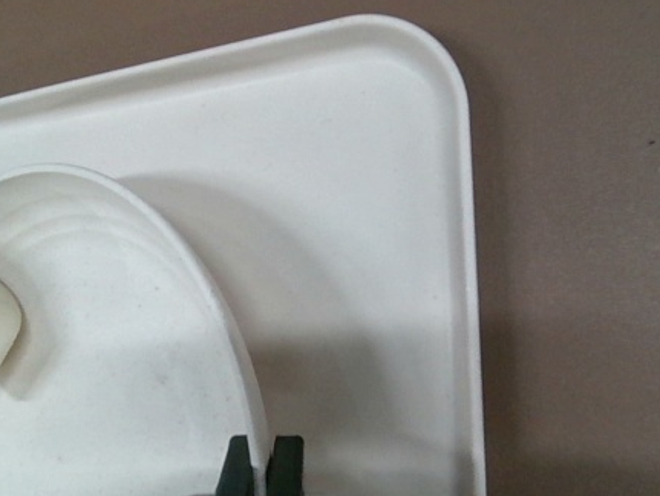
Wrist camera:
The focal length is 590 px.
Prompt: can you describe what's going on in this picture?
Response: a white plate with a curved rim sits on a white tray, which is on a brown surface. part of a smooth cream-coloured object shows at the left edge, inside the plate. two dark gripper fingers are at the bottom, one on each side of the plate's rim.

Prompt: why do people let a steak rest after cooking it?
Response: resting helps the meat hold on to its juices when you cut it.

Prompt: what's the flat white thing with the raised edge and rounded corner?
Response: a tray

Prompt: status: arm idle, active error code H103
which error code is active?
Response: the active error code is H103.

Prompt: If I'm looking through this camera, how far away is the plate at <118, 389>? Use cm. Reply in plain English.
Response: As far as I can tell, the plate at <118, 389> is 19.1cm from the camera.

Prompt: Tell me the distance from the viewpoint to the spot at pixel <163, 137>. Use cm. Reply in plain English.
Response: Looking through the camera, the spot at pixel <163, 137> is about 20.7cm away.

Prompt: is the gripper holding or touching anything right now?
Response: its two dark fingers are on either side of the rim of a white plate.

